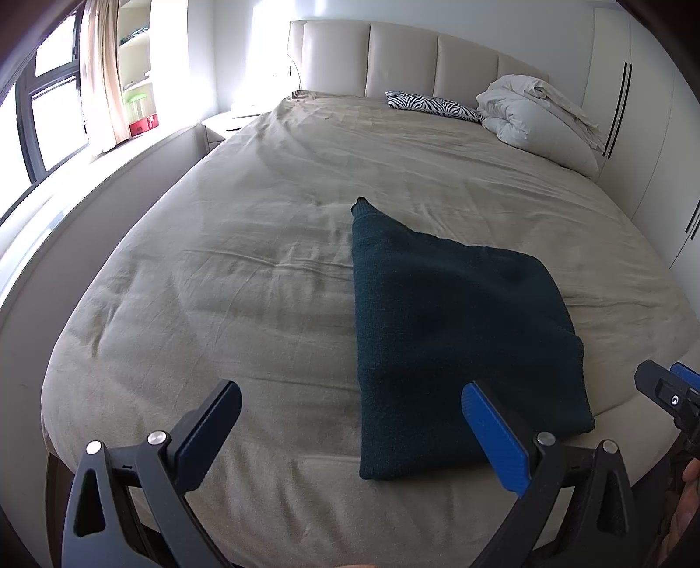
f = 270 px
(1) How far away from the viewer does point column 416, row 308 sit, in centimetres? A rough figure will do.
Solution: 19
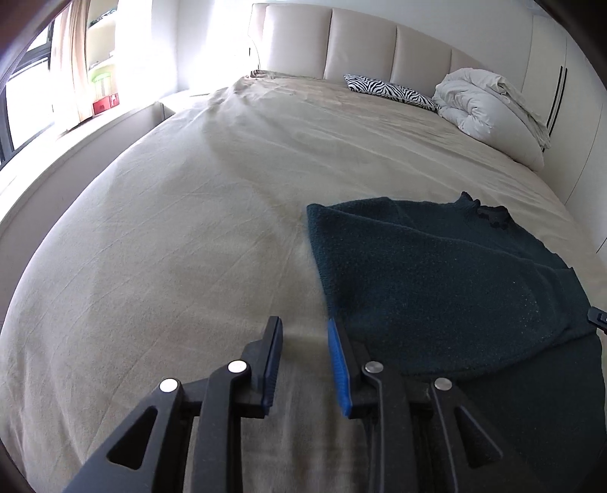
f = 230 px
(2) How far away from the viewer does point column 148, row 97 sit, in centimetres? A rough figure will do.
Solution: 101
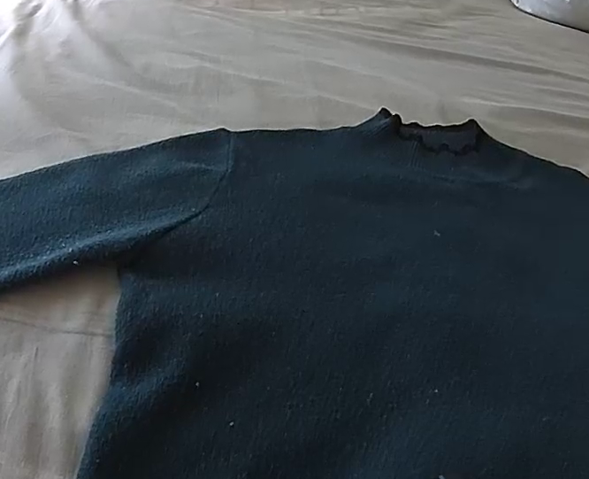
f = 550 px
(3) How far away from the viewer does point column 234, row 470 sit, in centimetres? A rough figure will do.
Solution: 21
